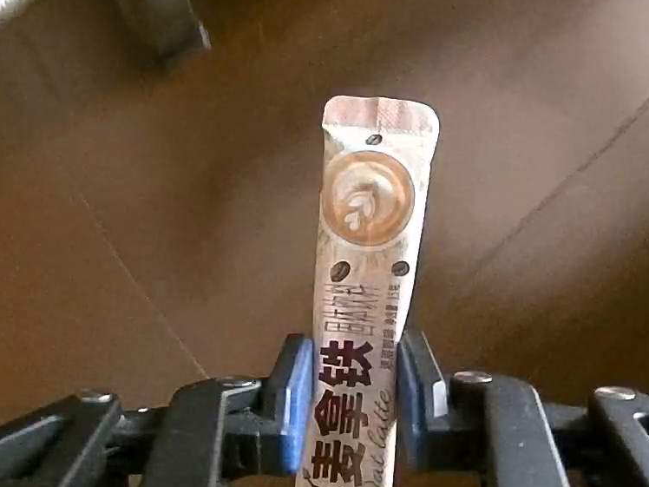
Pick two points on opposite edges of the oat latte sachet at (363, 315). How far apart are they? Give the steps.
True size: about 2.0 cm
Endpoints: (312, 312), (406, 319)
Size in pixels = sqrt((406 - 312)^2 + (319 - 312)^2) = 94 px
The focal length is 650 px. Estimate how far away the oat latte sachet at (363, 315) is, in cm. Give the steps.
Depth = focal length * true size / size in pixels = 650 * 2.0 / 94 = 13.8 cm
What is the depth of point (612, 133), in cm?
37.4
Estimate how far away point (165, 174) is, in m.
0.35
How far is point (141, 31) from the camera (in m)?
0.33
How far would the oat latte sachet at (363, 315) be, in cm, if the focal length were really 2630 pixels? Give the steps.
Depth = focal length * true size / size in pixels = 2630 * 2.0 / 94 = 56.0 cm
